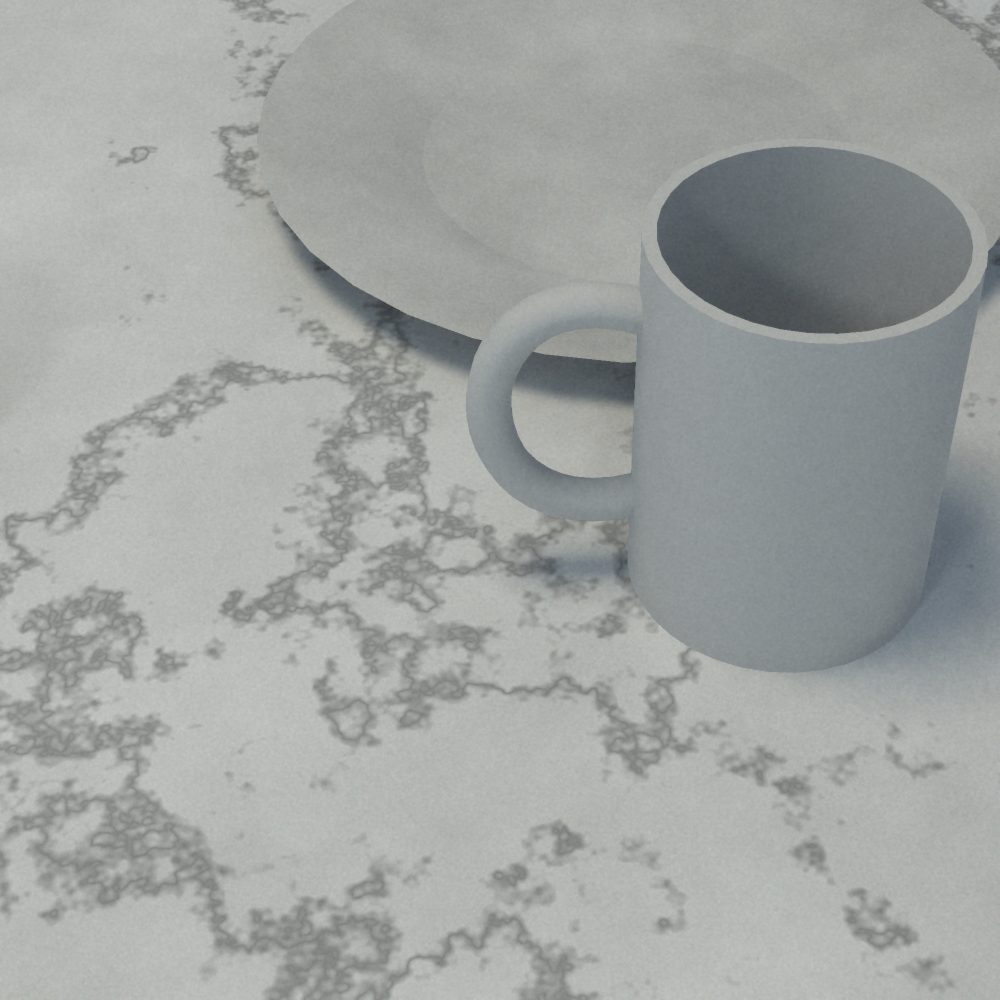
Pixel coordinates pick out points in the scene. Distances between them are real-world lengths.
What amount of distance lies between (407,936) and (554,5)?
346mm

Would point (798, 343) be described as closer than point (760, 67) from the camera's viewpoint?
Yes

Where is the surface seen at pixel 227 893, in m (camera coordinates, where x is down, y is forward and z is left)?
(0.080, 0.392, 0.055)

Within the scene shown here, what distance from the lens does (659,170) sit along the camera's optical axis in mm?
567

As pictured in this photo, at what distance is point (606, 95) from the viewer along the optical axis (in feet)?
1.956

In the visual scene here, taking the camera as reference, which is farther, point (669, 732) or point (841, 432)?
point (669, 732)

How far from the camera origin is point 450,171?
56.8cm

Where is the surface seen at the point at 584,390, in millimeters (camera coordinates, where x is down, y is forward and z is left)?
(-28, 503, -22)

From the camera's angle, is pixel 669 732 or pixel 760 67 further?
pixel 760 67

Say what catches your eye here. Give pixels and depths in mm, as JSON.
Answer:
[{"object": "mug", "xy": [762, 421], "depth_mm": 383}]

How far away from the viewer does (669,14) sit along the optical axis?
62.3 cm

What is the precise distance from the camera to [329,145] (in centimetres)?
56.4

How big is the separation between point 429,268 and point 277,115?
84mm

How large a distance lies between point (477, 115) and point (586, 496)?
0.194m

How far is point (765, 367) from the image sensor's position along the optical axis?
374 millimetres

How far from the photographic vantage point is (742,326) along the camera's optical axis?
37.1cm

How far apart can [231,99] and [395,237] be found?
0.105 m

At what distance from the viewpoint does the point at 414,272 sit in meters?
0.519
